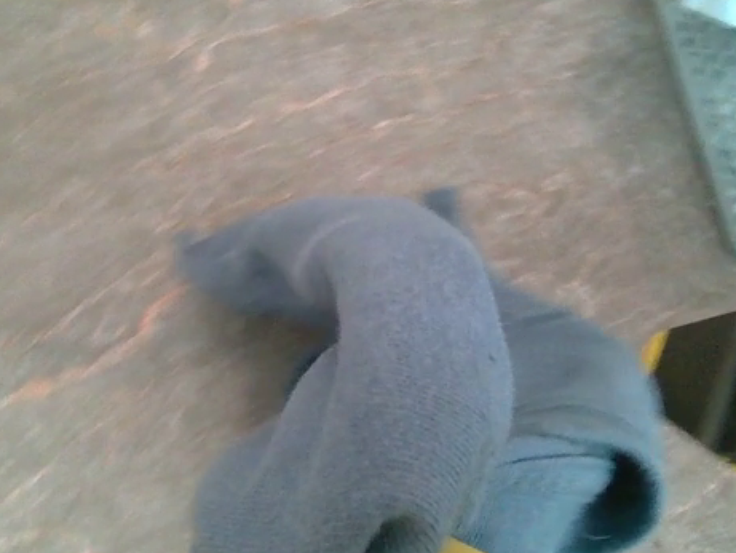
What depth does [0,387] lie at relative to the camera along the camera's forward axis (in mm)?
354

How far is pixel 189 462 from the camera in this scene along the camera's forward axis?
0.36 metres

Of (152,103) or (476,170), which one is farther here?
(476,170)

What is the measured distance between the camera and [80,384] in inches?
14.34

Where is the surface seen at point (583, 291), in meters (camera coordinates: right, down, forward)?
(0.153, 0.011, 0.456)

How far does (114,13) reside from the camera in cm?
46.3

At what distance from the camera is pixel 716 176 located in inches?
19.81

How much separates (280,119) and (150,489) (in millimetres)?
268

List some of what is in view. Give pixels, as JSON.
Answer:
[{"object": "t-shirt", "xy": [415, 362]}]

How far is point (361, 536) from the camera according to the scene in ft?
0.21

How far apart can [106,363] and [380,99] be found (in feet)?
0.90

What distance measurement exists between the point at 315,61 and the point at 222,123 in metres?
0.09

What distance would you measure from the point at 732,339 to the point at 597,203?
0.24m

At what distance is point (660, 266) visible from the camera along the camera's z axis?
1.564 feet

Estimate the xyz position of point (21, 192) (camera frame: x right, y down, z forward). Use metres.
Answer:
(-0.227, -0.055, 0.400)

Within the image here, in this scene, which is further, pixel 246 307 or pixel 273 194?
pixel 273 194

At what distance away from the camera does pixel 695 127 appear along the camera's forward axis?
0.52 metres

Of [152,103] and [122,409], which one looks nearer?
[122,409]
